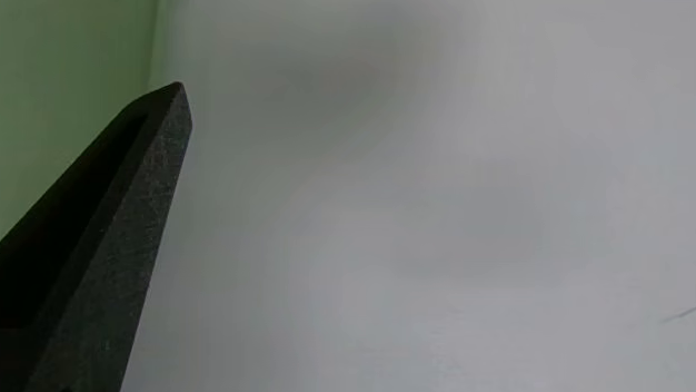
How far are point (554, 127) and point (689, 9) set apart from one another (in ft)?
0.230

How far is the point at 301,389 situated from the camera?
25.6 centimetres

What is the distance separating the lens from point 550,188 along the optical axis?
10.17 inches

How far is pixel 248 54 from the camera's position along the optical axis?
0.824ft

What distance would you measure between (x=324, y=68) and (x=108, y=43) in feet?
0.241

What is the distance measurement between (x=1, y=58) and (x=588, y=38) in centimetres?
20.5

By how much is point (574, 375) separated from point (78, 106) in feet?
0.648

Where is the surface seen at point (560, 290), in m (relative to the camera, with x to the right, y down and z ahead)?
(0.077, 0.034, 0.260)

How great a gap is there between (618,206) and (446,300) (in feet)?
0.237

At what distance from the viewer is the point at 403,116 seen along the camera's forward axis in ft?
0.836

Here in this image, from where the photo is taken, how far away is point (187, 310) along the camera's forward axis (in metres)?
0.253

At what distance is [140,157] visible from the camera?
0.101 meters

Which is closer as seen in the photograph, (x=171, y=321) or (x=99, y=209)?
(x=99, y=209)

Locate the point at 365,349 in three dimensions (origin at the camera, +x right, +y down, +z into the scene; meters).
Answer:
(0.007, 0.053, 0.257)

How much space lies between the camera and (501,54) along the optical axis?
256 millimetres

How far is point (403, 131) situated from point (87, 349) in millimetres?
183

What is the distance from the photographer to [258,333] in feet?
0.836

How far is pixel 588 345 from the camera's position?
0.856ft

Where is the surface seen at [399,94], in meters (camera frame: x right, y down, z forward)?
(0.019, -0.036, 0.254)
